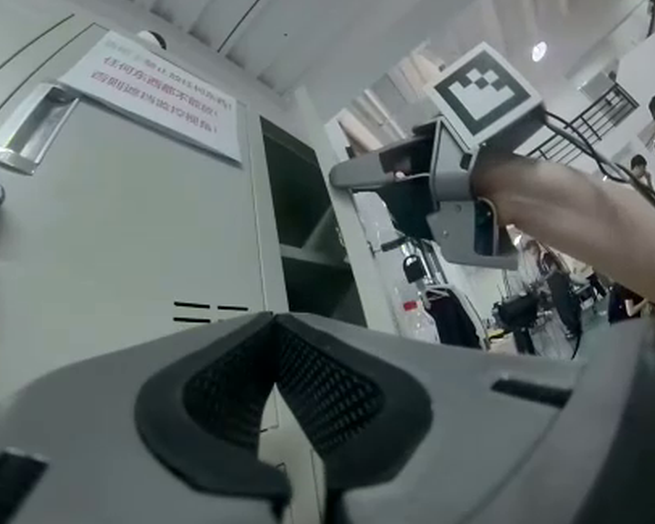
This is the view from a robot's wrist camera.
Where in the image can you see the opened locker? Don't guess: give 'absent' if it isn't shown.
[299, 210]
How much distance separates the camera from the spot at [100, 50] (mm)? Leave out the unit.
126
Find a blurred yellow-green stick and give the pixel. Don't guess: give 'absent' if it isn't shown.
absent
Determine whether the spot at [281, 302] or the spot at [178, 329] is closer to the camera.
spot at [178, 329]
